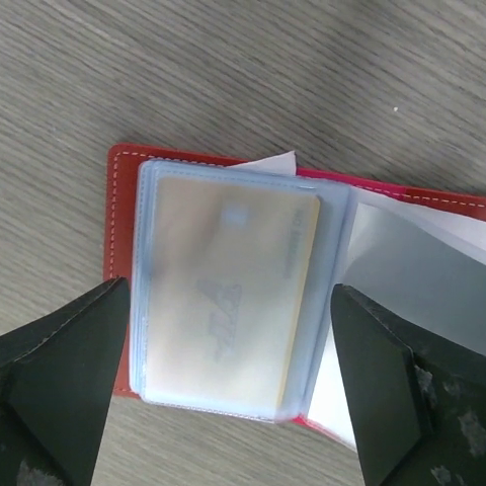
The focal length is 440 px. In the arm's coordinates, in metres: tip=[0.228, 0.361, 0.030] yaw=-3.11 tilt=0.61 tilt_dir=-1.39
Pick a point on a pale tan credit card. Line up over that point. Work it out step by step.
Pale tan credit card: pixel (233, 235)
Spot straight below the gripper: (227, 287)
Offset right in the image ~ 0.002 m
Offset up in the image ~ 0.020 m
Image right, in the arm's axes = (cos(yaw), sin(yaw)) = (cos(-3.11), sin(-3.11)) = (-1.000, -0.032)
Image up, in the arm's axes = (-sin(yaw), cos(yaw)) = (0.032, -1.000)
Move = offset right * image right + offset up * image up = 0.002 * (-1.000, -0.032) + 0.020 * (0.032, -1.000) = (-0.001, -0.020) m
Goal = tip + move = (0.228, 0.361) + (-0.001, -0.020) = (0.227, 0.341) m
Distance to move = sqrt((-0.001)**2 + (-0.020)**2) = 0.02002 m
Lined up before the move (within 0.02 m)? 0.02002 >= 0.02, so no
